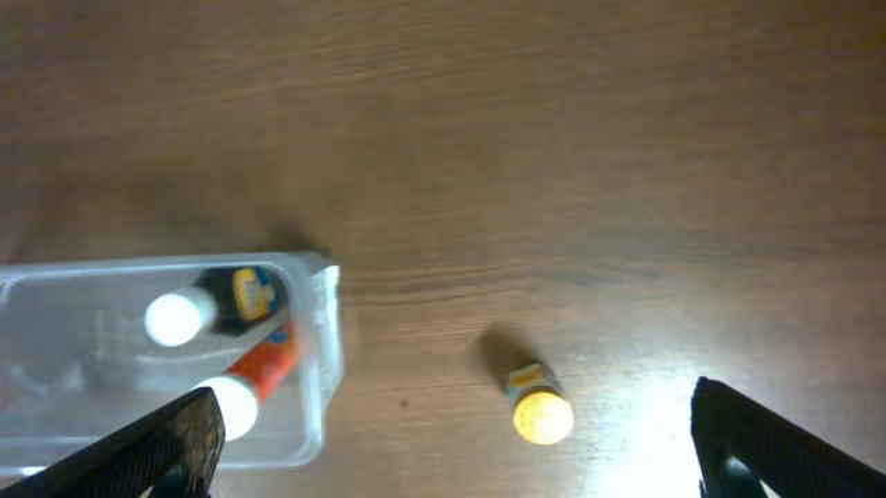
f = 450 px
Identify which of the white cap located at <183, 311> and the container located at <87, 372> is closer to the gripper's fingertips. white cap
I need the container located at <87, 372> at the small yellow-capped bottle located at <543, 408>. Do I move it left or right in the picture? right
Vertical direction only, in the image: which way is the white cap located at <183, 311> from the small yellow-capped bottle located at <543, 408>, up or down? up
